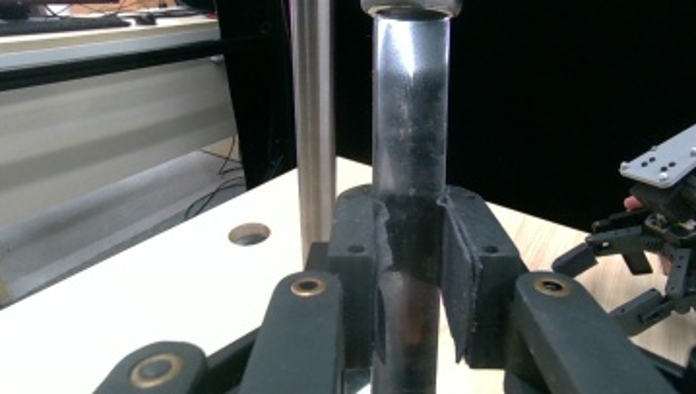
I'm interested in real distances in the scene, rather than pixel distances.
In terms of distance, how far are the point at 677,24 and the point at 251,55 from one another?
3.489 ft

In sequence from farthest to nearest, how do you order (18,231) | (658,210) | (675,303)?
(18,231)
(658,210)
(675,303)

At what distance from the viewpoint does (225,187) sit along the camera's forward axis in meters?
1.991

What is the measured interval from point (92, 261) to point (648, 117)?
1.699 metres

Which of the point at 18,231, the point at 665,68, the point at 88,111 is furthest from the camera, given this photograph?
the point at 18,231

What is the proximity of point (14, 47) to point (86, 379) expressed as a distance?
1.145 meters

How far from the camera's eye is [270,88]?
1379 mm

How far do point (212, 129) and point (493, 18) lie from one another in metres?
1.249

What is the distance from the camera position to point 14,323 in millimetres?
382

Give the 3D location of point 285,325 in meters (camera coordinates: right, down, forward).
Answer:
(-0.009, 0.018, 0.061)

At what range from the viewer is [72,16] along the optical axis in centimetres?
158.5

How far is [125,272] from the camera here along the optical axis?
1.450 ft

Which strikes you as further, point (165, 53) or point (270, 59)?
point (270, 59)

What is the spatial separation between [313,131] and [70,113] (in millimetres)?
1348

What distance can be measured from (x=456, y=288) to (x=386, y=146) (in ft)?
0.112

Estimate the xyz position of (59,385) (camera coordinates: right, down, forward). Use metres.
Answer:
(-0.219, 0.143, 0.328)

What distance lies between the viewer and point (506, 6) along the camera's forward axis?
762mm

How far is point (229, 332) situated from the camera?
1.225 feet

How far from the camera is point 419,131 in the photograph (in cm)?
9.2

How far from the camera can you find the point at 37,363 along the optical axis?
1.133 ft

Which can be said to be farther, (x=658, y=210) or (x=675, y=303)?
(x=658, y=210)

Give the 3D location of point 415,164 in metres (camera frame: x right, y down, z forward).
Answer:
(0.015, -0.007, 0.093)

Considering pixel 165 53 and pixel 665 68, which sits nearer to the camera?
pixel 665 68
